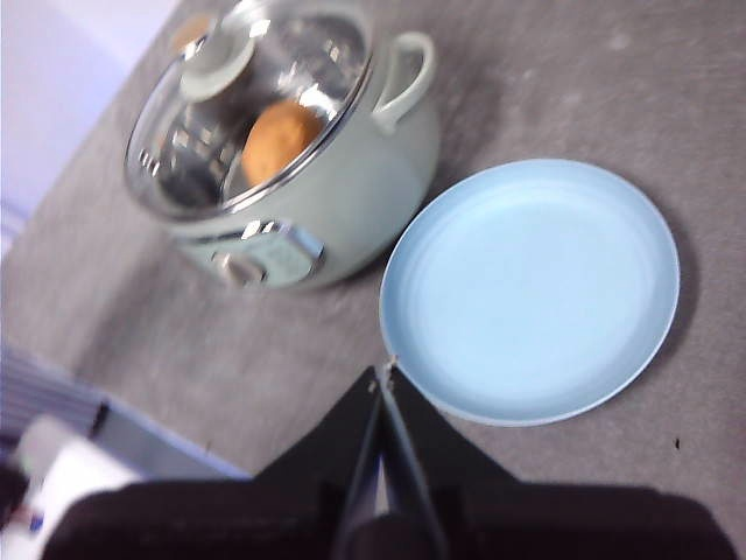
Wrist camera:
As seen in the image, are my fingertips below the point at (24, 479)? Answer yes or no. no
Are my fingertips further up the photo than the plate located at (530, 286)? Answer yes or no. no
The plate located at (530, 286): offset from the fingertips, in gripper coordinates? right 4.2 in; down 2.7 in; forward 9.1 in
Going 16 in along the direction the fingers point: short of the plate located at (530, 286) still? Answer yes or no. no
